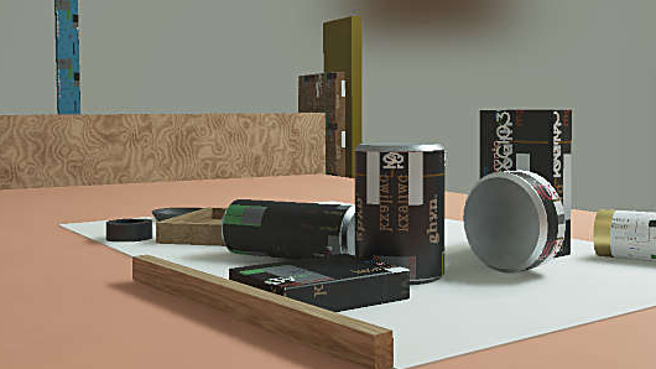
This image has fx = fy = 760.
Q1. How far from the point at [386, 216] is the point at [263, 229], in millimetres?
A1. 148 mm

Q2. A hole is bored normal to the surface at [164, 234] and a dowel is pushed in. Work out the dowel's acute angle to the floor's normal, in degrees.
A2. 90 degrees

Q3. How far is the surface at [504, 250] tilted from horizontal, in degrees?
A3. 90 degrees

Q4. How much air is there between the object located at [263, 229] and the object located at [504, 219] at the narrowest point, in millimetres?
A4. 86 mm

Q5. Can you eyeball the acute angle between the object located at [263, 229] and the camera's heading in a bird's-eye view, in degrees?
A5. 62 degrees

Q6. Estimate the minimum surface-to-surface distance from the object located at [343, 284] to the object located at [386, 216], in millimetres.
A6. 7 mm

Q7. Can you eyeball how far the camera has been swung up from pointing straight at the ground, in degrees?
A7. 85 degrees

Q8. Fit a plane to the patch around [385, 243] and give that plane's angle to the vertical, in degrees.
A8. 0 degrees

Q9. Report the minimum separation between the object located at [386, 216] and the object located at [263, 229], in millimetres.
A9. 15 mm

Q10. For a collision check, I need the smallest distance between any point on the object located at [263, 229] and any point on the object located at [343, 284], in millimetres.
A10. 40 mm

